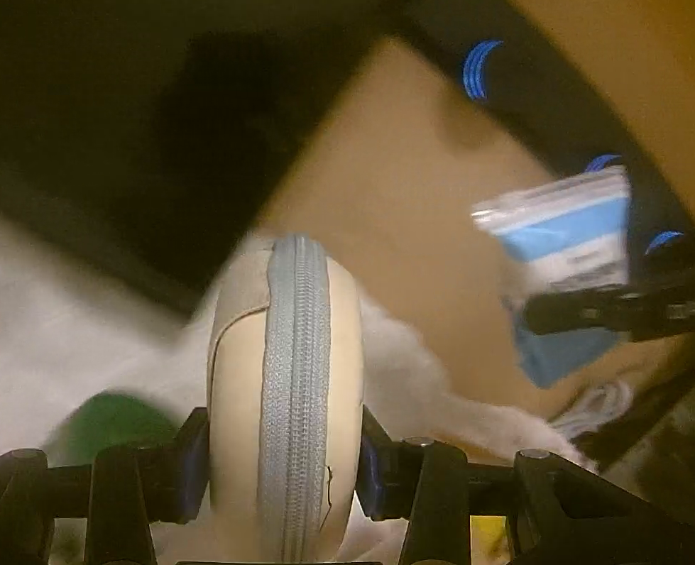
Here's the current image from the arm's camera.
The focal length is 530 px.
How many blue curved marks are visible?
Three blue marks
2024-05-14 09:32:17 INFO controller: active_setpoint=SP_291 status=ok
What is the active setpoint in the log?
The active setpoint is SP_291.
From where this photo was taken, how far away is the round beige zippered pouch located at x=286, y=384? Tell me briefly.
Maybe 9.8 centimeters.
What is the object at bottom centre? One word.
Pouch
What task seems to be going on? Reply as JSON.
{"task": "gripping and moving a beige zippered pouch"}
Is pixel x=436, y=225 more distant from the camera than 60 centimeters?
nope
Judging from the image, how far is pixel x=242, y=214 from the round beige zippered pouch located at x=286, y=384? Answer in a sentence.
My estimate is 22.4 centimeters.
